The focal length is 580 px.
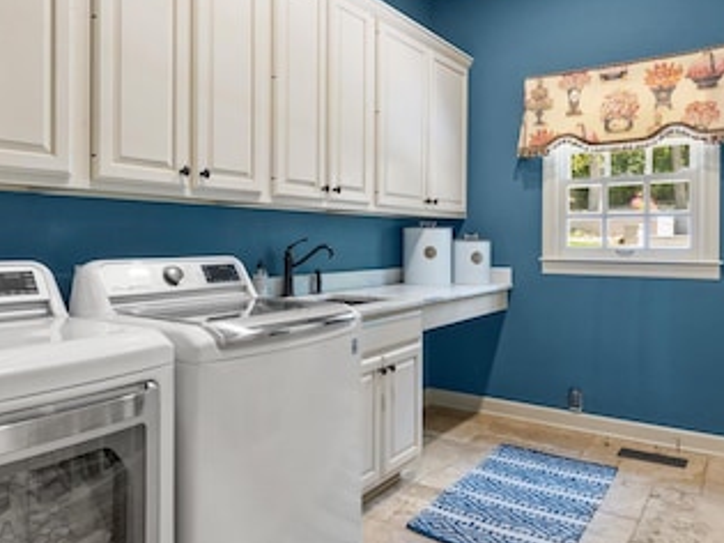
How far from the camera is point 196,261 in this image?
2349 millimetres

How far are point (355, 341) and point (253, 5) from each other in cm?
144

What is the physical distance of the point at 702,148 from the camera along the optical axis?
314 centimetres

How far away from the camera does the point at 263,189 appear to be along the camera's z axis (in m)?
2.50

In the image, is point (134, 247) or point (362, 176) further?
point (362, 176)

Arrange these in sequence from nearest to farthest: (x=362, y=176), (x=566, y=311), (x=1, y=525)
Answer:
(x=1, y=525)
(x=362, y=176)
(x=566, y=311)

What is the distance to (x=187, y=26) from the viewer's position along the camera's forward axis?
2.14 m

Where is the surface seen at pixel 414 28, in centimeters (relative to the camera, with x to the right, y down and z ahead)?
(32, -144, 336)

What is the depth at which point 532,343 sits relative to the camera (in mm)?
3767

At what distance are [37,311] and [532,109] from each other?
2.98 meters

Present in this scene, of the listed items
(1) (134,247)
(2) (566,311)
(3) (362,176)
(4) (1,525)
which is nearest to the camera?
(4) (1,525)

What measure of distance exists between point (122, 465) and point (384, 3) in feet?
9.46

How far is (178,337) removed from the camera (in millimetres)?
1604

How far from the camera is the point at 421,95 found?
3.49 metres

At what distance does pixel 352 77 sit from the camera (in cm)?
296

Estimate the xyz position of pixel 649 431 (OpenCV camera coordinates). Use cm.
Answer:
(169, 93, 336)

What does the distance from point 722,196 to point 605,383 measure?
128cm

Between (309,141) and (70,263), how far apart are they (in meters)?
1.14

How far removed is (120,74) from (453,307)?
2.05m

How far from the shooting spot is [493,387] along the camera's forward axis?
396 cm

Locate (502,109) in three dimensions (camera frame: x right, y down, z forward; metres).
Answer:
(0.97, -1.11, 3.86)

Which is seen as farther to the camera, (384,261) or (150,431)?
(384,261)
